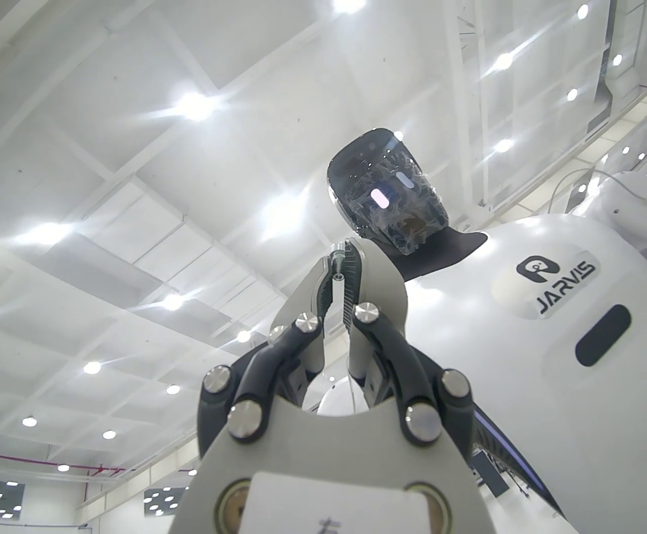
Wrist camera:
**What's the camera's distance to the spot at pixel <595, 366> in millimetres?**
194

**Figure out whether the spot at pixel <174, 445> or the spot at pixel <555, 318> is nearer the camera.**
spot at pixel <555, 318>

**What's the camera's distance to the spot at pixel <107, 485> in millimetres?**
5465

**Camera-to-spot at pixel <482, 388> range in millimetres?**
223

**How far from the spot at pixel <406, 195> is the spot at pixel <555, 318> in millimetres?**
240

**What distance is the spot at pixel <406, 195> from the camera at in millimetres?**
379

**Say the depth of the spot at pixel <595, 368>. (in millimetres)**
193

